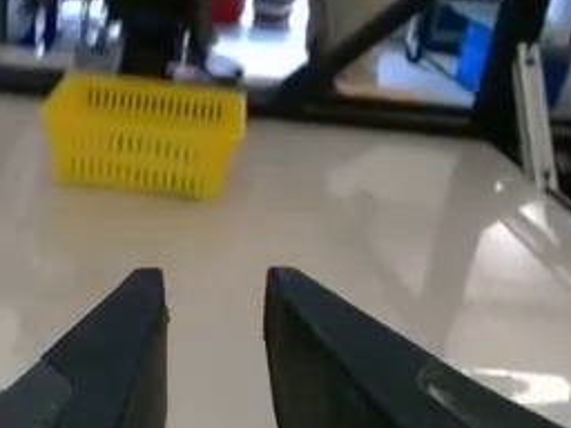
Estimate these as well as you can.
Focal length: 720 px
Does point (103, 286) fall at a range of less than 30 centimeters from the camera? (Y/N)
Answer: N.
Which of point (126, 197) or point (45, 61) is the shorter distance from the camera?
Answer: Point (126, 197).
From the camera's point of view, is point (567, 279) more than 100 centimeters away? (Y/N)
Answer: N.
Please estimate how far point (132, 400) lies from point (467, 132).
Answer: Approximately 75.7 centimeters.
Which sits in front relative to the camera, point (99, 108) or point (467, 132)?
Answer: Point (99, 108).
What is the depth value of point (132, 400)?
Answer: Approximately 6.7 centimeters.
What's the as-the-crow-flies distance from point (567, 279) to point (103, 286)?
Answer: Approximately 31.8 centimeters.
